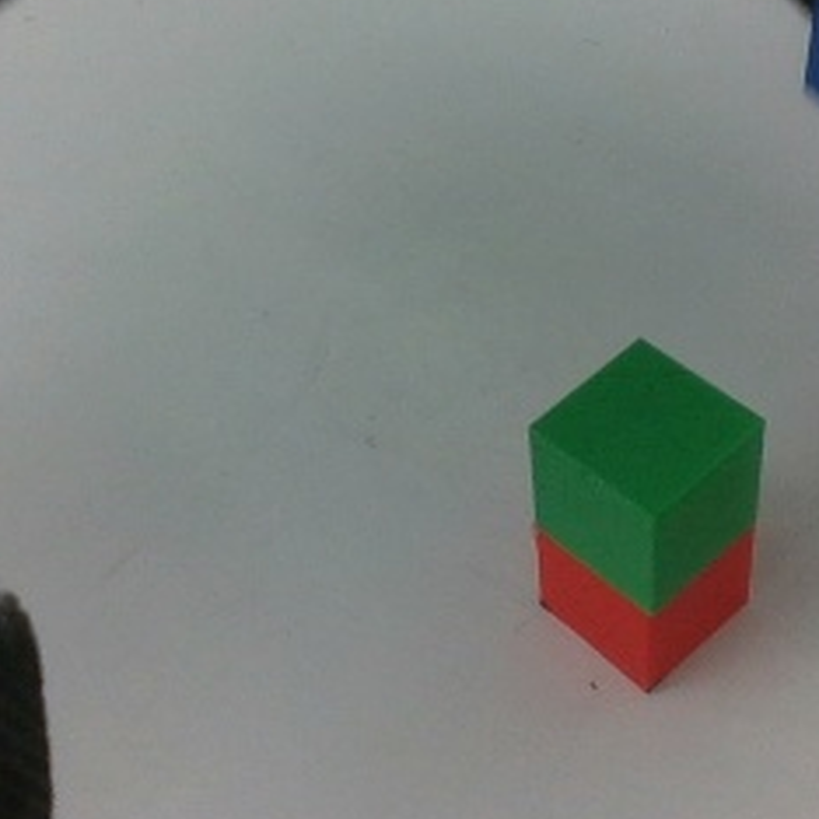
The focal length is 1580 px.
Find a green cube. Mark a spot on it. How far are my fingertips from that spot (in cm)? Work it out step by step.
Where the fingertips would meet: at (513, 728), depth ≈ 11.9 cm
Green cube: at (642, 446), depth ≈ 45.4 cm
Ahead = object depth - fingertip depth = 45.4 - 11.9 = 33.5 cm
Right of the fingertips ≈ 5.8 cm
Down from the fingertips ≈ 0.9 cm
Total distance = √(ahead² + right² + down²) = √(33.5² + 5.8² + 0.9²) = 34.0 cm
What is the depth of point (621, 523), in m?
0.45
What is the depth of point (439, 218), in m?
0.68
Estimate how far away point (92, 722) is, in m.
0.52
